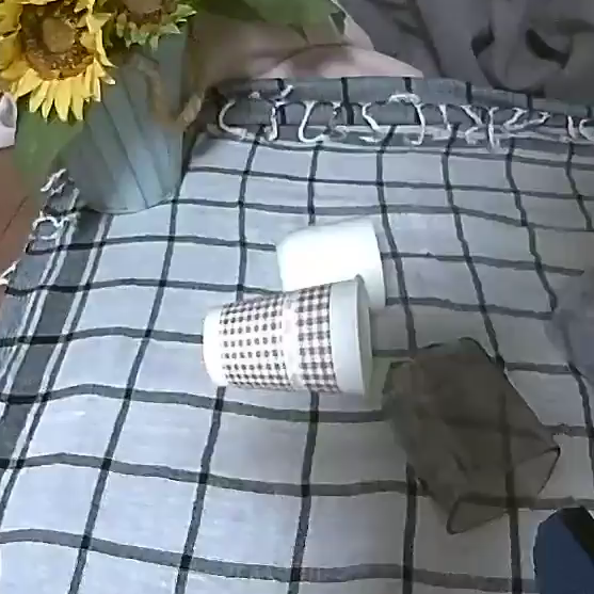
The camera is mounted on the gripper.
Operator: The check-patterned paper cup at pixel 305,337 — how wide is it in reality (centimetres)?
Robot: 5.5
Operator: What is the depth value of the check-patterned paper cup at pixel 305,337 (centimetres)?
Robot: 36.3
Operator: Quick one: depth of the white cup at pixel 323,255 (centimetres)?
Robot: 41.1
